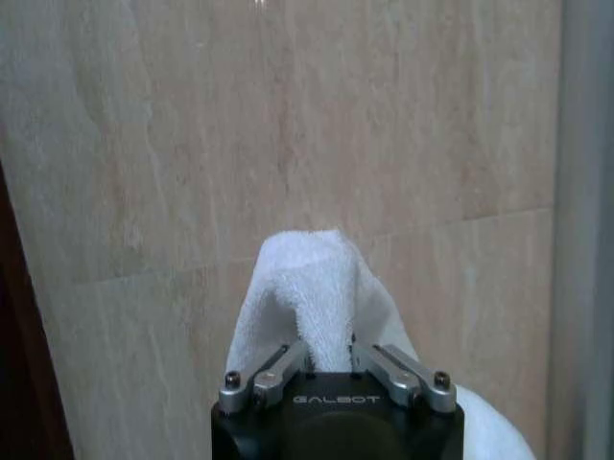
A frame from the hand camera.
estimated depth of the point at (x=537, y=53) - 268 mm
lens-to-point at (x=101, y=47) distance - 259 mm
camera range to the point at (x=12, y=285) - 272 mm
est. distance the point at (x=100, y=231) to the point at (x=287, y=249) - 191 mm
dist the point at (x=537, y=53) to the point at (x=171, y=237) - 348 mm
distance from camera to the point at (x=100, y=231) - 283 mm
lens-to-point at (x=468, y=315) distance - 304 mm
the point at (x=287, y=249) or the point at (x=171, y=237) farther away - the point at (x=171, y=237)
